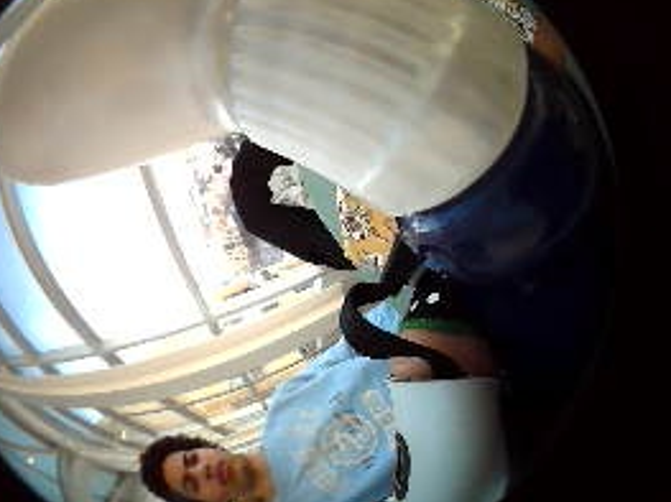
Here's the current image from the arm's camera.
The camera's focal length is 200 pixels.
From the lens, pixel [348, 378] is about 0.4 m away.
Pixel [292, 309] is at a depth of 1.5 m.
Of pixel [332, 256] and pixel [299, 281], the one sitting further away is pixel [299, 281].
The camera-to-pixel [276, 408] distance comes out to 0.4 m.
